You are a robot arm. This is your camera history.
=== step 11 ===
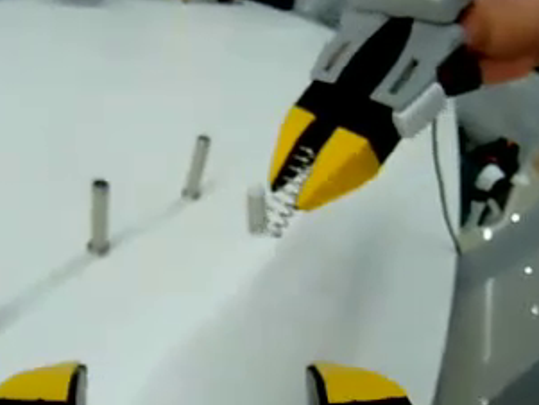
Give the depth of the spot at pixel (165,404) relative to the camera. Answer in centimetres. 18.1
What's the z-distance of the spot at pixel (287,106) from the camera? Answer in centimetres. 58.8
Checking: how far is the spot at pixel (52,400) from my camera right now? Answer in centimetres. 7.2
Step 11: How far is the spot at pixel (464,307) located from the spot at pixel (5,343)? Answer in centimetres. 38.5
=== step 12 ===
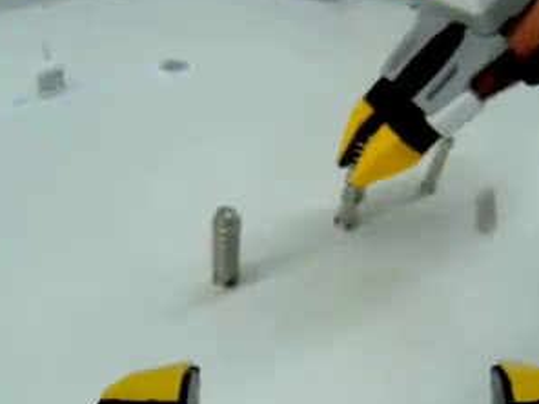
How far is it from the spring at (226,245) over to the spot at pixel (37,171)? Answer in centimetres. 21.1
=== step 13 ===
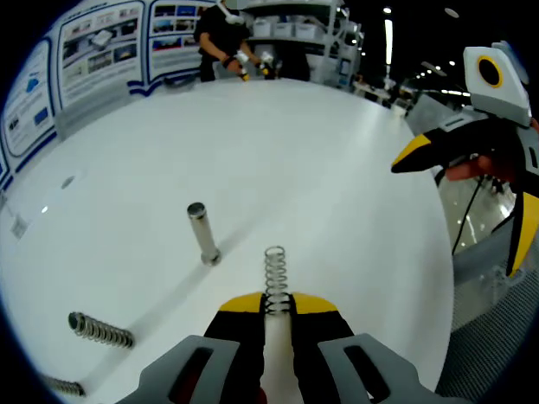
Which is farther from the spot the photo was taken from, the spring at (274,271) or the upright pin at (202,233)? spring
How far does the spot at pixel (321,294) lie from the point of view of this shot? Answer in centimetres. 12.6
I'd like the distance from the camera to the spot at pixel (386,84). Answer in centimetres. 378.1
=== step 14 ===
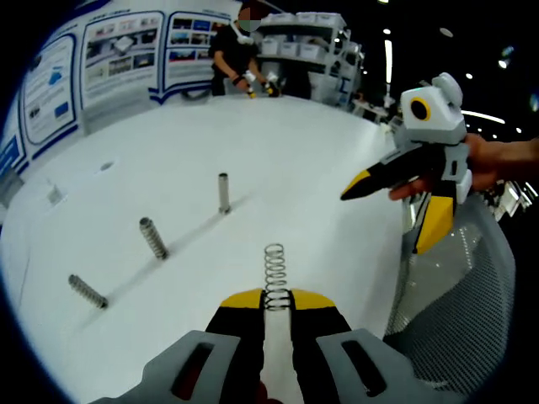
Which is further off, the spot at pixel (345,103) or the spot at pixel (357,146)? spot at pixel (345,103)
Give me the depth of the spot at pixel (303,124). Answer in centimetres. 65.6
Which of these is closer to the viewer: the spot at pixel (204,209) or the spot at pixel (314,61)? spot at pixel (204,209)
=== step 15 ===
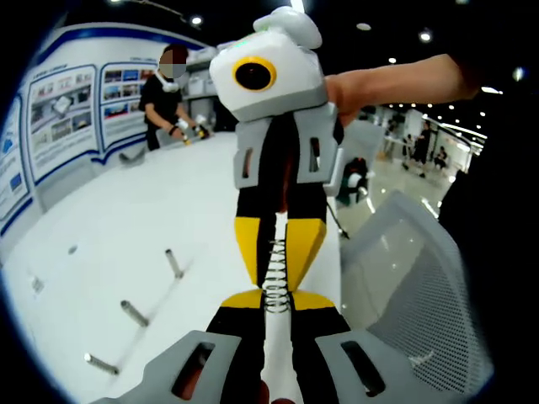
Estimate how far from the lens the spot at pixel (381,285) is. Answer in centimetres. 20.9
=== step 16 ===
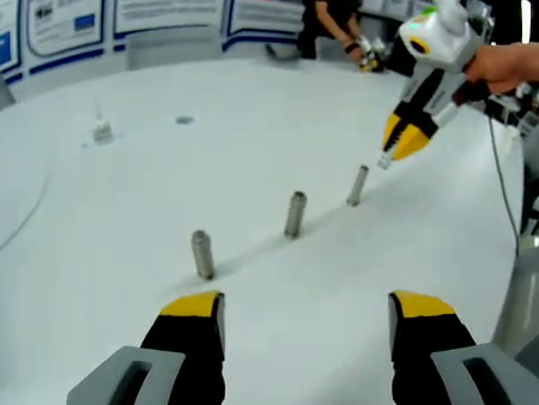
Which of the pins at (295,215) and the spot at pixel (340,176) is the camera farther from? spot at pixel (340,176)
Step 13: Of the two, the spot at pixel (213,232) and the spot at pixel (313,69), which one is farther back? spot at pixel (313,69)
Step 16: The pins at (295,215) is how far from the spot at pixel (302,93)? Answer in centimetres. 55.8
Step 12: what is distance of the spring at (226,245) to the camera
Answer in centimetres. 21.3
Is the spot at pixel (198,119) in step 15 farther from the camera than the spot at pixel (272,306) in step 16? Yes.
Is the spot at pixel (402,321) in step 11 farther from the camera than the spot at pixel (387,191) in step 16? No.
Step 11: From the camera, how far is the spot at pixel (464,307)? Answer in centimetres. 33.7
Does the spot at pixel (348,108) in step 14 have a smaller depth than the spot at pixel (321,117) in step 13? No.
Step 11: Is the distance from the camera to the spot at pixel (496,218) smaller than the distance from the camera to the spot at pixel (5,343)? No.
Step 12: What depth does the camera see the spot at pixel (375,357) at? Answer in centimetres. 20.8
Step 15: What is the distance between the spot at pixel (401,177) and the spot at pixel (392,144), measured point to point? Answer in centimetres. 188.4
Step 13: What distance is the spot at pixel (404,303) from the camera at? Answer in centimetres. 11.6
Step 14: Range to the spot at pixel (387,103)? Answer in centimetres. 409.9
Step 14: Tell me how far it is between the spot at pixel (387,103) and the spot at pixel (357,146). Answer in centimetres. 572.5
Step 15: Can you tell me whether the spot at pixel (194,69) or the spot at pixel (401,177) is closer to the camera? spot at pixel (194,69)
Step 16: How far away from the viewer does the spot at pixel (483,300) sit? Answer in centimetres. 21.0
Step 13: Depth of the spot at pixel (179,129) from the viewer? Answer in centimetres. 33.0
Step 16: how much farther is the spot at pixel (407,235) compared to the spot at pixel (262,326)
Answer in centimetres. 9.3
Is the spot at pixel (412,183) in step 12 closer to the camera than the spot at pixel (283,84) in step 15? No.
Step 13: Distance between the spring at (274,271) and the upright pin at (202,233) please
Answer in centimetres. 6.4
